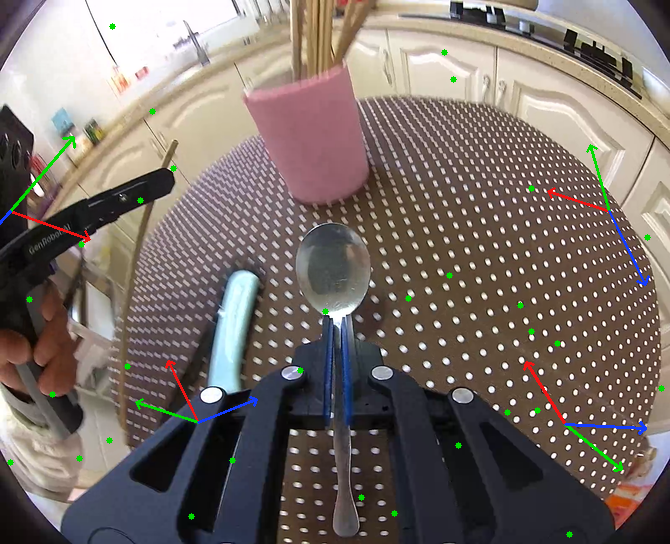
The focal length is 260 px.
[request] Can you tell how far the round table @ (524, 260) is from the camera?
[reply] 15.5 cm
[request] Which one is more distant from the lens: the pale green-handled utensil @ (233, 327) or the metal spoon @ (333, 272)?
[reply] The pale green-handled utensil
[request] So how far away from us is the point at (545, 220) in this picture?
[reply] 16.5 cm
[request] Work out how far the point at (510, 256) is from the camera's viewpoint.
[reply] 15.9 cm
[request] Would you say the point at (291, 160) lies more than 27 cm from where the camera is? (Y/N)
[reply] N
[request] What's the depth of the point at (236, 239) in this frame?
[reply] 23.0 cm
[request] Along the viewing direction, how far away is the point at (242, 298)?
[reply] 18.0 cm
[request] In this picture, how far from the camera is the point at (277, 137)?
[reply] 17.4 cm
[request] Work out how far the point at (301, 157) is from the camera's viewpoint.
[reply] 18.7 cm
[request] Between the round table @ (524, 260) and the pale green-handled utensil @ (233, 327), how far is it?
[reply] 21.8 cm
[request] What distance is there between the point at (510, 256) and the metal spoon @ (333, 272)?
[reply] 13.3 cm
